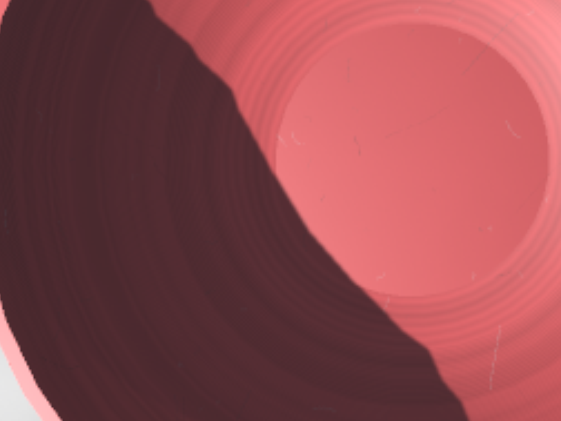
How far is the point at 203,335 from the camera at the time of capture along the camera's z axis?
222 millimetres

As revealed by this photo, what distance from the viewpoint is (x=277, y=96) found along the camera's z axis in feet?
0.746

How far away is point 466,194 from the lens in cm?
22.7

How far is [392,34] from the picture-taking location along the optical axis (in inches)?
8.77

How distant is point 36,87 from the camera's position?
7.47 inches

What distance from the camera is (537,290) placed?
0.227 metres

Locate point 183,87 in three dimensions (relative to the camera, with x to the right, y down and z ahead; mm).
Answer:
(-21, -26, 220)

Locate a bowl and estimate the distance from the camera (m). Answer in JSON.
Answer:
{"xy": [426, 206], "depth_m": 0.229}

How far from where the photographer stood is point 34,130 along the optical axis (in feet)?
0.629

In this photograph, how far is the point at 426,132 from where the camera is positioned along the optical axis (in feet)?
0.741

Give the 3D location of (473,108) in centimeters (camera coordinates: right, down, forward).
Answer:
(4.4, -2.3, 22.4)
